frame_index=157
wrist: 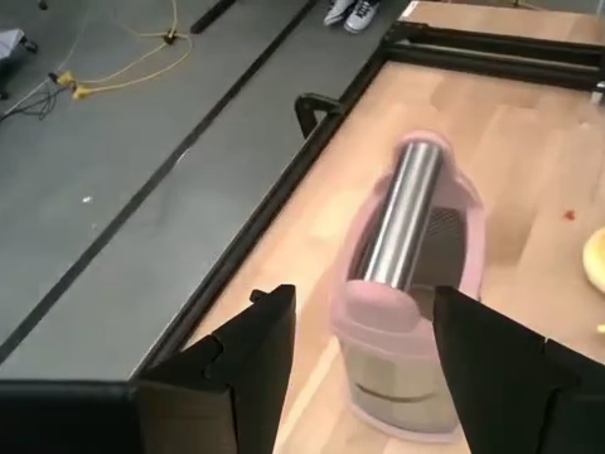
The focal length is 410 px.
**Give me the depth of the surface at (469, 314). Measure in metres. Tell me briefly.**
It's roughly 0.08 meters from the lens.

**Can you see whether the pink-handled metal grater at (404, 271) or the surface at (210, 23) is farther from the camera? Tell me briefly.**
That's the surface at (210, 23).

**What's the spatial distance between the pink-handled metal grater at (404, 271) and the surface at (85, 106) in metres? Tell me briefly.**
I get 2.92 meters.

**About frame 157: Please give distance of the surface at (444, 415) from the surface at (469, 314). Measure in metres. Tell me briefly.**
About 0.27 meters apart.

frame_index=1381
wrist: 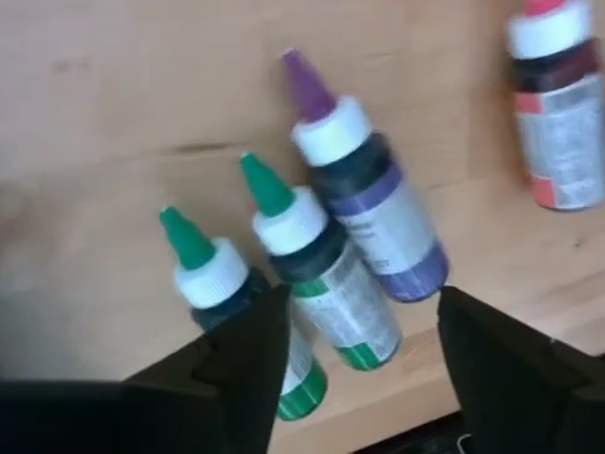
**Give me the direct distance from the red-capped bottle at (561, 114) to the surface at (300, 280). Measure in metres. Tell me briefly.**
About 0.14 meters, straight-line.

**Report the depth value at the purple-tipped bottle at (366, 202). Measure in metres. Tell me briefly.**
The camera is 0.16 meters from the purple-tipped bottle at (366, 202).

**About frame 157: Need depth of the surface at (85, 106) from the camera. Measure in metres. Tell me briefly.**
The surface at (85, 106) sits about 2.62 meters away.

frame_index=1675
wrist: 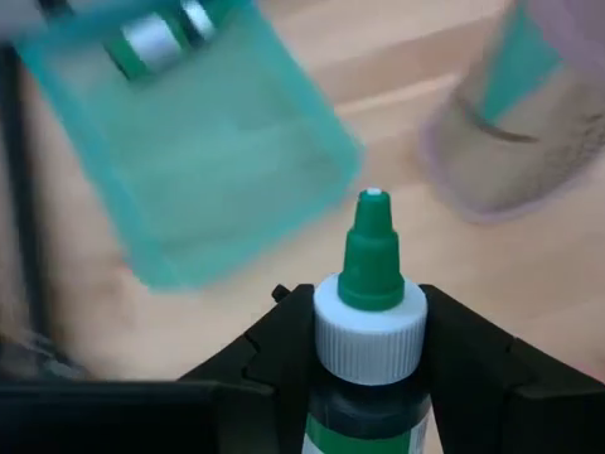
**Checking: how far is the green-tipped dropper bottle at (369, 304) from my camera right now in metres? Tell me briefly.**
Close to 0.08 meters.

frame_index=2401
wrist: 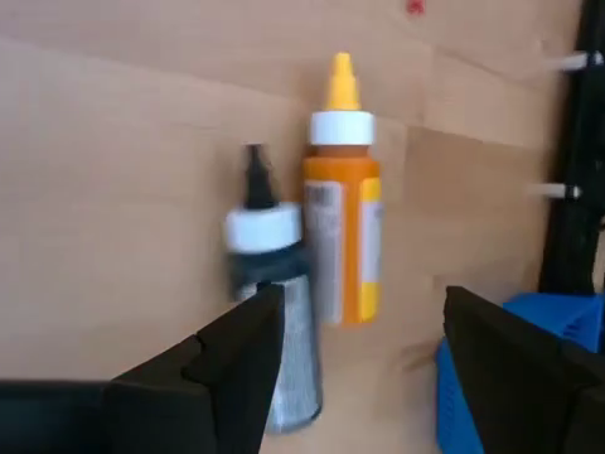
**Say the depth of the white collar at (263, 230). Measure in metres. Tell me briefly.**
It's 0.16 meters away.

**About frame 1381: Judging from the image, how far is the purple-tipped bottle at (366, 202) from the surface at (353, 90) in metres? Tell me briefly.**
Close to 0.05 meters.

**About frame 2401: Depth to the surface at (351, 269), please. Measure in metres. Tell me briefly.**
The surface at (351, 269) sits about 0.19 meters away.

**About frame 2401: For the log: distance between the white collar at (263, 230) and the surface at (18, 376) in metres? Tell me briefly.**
roughly 0.10 meters

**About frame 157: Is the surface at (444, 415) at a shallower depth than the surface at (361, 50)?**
Yes

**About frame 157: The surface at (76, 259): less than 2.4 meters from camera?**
Yes

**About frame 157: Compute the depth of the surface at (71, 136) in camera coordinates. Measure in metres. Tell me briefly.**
2.47 meters or so.

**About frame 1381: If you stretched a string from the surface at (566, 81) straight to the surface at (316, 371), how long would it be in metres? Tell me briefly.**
Around 0.18 meters, point to point.

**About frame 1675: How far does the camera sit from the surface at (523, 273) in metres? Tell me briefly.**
Close to 0.33 meters.

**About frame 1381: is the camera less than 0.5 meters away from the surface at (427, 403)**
Yes

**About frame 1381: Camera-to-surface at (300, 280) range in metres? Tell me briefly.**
The surface at (300, 280) sits about 0.17 meters away.

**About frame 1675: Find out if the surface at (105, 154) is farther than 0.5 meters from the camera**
No

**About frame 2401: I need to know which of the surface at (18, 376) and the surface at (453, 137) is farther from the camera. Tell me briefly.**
The surface at (453, 137) lies farther out.

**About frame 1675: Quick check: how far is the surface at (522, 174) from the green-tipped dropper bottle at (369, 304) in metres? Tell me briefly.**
roughly 0.24 meters

